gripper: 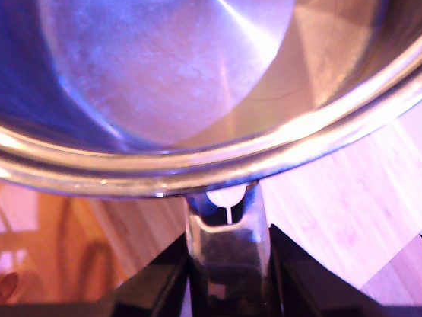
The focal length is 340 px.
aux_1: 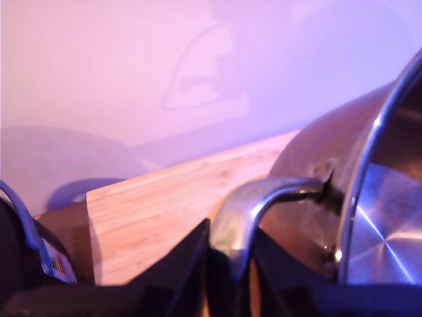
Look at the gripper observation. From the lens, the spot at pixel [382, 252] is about 0.27 metres away.
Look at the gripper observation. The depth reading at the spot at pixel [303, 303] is 0.08 metres.
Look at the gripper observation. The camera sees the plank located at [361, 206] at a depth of 0.27 metres.
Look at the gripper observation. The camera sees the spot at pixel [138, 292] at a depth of 0.08 metres.
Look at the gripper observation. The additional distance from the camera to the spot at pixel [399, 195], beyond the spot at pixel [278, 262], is 0.19 metres.
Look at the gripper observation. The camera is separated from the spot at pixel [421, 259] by 0.46 metres.
